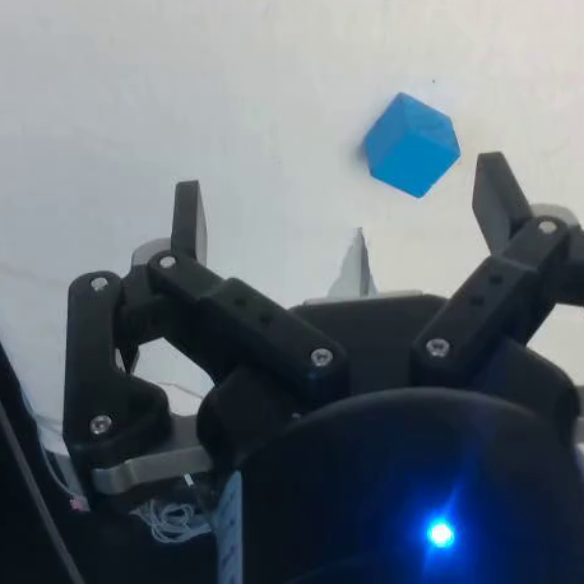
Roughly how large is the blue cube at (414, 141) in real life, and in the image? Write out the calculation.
Real span ≈ 7.1 cm
Endpoints: (383, 181), (439, 111)
Apparent span = √((439 - 383)² + (181 - 111)²) = 90 px
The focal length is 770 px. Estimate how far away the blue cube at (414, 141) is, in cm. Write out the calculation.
Depth = focal length × real span / apparent span = 770 × 7.1 / 90 = 60.7 cm
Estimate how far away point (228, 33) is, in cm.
56.6
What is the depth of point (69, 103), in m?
0.61
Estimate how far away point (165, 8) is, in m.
0.55
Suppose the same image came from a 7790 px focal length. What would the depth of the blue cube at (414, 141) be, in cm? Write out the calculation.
Depth = focal length × real span / apparent span = 7790 × 7.1 / 90 = 614.5 cm
